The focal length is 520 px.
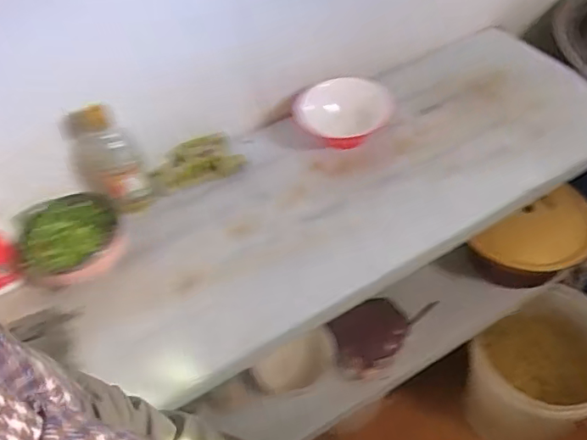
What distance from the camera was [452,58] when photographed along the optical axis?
107.8 centimetres

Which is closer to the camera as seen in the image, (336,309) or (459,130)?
(336,309)

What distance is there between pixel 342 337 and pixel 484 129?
470 millimetres

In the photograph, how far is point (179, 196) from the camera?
89.1cm

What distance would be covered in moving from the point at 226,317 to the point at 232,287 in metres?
0.05

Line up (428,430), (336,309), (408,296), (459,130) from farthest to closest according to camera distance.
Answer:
(428,430) → (408,296) → (459,130) → (336,309)

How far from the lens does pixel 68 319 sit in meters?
0.75

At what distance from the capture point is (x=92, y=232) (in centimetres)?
78.6

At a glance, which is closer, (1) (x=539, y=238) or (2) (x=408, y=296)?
(1) (x=539, y=238)

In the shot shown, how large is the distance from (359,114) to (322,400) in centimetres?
53.5

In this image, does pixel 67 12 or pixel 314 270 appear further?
pixel 67 12

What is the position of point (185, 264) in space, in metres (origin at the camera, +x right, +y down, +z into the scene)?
(-0.163, 0.067, 0.802)

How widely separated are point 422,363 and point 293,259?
432 mm

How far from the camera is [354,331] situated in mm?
979

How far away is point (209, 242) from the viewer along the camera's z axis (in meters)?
0.82

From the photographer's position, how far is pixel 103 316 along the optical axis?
75.6cm

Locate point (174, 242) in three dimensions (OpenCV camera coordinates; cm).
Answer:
(-18.7, 3.5, 83.6)

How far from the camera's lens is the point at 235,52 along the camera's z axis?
36.29 inches

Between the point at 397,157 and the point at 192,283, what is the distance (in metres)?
0.41

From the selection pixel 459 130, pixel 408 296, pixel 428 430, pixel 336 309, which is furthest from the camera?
pixel 428 430

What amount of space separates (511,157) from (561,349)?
613 mm

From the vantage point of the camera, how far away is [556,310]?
121.5 centimetres

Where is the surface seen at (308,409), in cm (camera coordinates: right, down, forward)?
(2.8, 35.2, 95.6)
